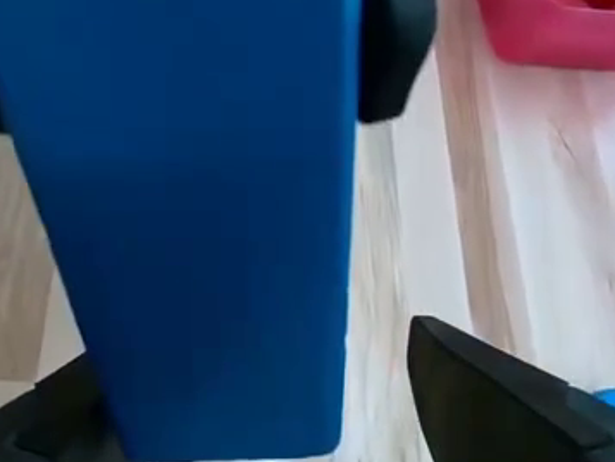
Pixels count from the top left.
> Would the blue block at (169,40) have to move rightward in the picture to reach its centre? Format: JSON
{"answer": "yes"}
> To slide the blue block at (169,40) away from the centre of the photo, which side of it should you push on, right or left? Format: JSON
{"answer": "right"}
